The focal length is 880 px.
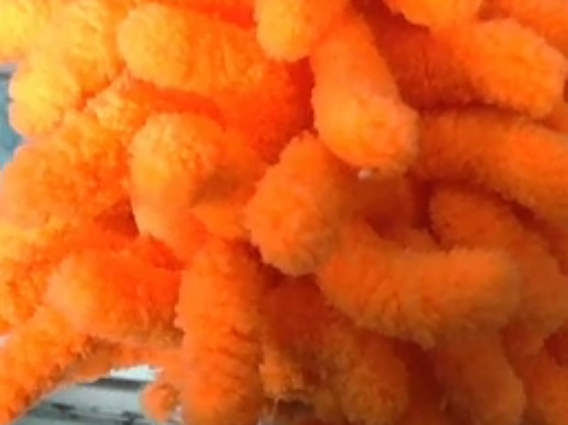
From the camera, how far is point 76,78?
0.303ft

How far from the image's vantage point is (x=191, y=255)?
0.09 m

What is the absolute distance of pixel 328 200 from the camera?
3.24 inches

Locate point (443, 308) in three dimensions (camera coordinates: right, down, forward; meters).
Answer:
(0.015, 0.009, 0.081)

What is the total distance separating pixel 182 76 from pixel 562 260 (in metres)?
0.04

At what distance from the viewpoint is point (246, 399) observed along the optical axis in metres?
0.09

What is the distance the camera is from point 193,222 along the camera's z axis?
0.296ft

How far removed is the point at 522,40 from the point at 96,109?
4.3 cm

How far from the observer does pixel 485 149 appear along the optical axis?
0.09 meters

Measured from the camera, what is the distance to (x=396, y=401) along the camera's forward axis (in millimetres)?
89

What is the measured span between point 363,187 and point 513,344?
0.079 feet

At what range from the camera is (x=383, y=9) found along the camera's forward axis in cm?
8.9

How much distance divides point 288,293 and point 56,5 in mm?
37

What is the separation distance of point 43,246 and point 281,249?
0.03m

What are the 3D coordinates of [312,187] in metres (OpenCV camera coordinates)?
(0.003, -0.002, 0.082)

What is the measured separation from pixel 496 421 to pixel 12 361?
5.0 cm

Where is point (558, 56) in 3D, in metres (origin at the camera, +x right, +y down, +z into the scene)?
(0.027, -0.015, 0.085)

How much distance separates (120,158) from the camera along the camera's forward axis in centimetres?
9.1
